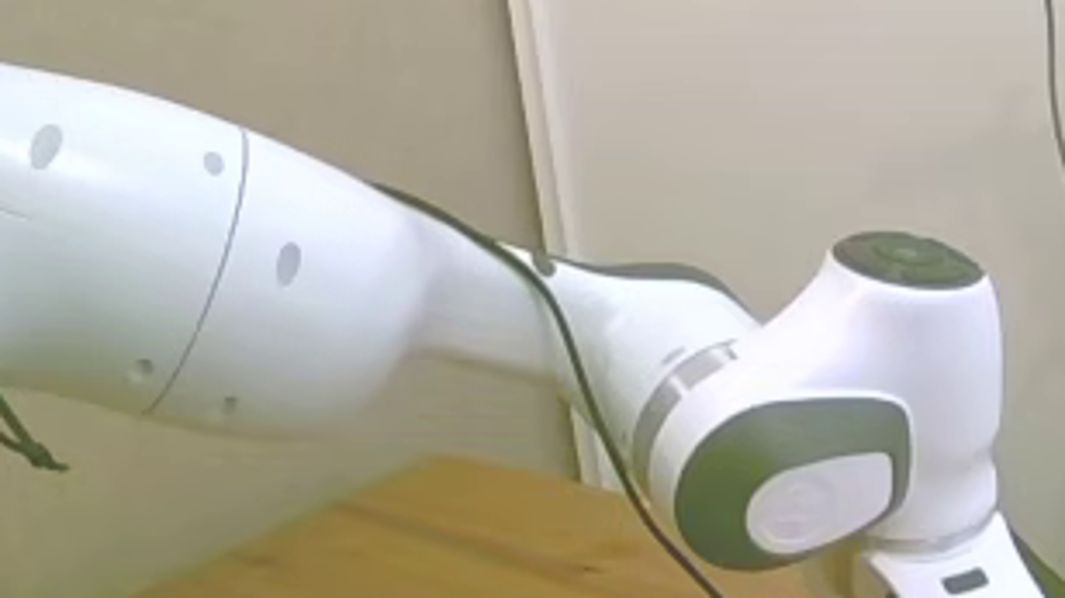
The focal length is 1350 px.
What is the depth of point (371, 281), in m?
0.459
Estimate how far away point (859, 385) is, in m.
0.576
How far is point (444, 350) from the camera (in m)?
0.603
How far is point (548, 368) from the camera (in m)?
0.641
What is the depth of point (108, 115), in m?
0.429
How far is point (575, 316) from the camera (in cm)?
63.6
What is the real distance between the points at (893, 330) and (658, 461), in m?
0.115
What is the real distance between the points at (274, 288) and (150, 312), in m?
0.039
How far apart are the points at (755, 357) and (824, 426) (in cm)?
4.3
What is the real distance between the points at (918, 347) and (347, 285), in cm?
25.3
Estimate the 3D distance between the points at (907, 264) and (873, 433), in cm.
7.6
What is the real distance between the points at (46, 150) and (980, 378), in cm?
38.7
